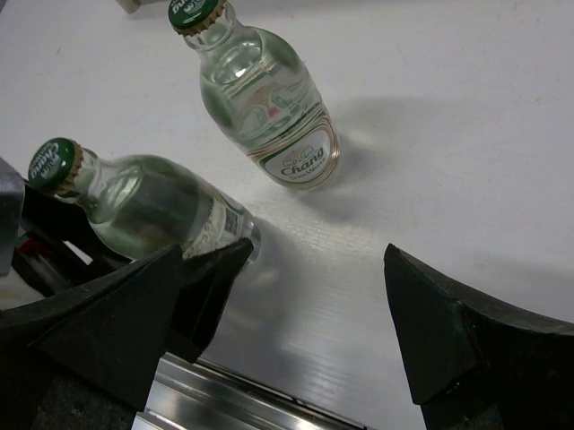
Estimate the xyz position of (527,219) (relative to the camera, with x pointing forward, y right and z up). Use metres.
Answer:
(0.229, 0.153, -0.004)

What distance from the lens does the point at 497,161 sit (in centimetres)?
24.7

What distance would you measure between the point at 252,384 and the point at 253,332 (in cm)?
3.7

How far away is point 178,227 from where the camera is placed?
191mm

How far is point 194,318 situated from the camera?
20.7 centimetres

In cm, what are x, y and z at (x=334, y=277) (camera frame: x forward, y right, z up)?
(26.3, 3.0, -4.8)

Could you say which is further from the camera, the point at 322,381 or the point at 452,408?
the point at 322,381

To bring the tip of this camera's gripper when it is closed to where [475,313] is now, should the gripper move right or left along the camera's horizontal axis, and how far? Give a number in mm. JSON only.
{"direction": "right", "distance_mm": 47}

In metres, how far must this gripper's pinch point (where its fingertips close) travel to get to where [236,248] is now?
0.088

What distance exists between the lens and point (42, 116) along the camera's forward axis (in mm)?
470

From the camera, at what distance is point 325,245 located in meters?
0.274

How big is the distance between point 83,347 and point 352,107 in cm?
27.1

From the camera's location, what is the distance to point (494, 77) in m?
0.267

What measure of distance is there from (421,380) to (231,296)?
0.205 metres

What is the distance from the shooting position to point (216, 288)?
22.6 centimetres

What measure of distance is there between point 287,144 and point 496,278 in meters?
0.159

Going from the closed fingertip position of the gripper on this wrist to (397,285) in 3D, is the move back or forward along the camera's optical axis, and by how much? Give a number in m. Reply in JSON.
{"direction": "back", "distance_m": 0.019}

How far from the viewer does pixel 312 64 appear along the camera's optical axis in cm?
33.2

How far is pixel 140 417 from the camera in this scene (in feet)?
0.929

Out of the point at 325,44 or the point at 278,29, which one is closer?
the point at 325,44

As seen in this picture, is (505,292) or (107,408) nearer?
(107,408)

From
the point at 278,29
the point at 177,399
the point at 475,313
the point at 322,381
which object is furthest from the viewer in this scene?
the point at 278,29

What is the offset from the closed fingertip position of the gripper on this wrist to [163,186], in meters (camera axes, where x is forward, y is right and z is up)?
(0.035, -0.063, 0.032)

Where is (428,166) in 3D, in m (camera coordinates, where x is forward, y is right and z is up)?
(0.264, 0.101, 0.035)

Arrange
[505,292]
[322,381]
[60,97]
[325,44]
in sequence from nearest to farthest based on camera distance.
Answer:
[505,292], [322,381], [325,44], [60,97]

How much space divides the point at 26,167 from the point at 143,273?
0.453m

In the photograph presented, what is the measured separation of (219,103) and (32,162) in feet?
0.298
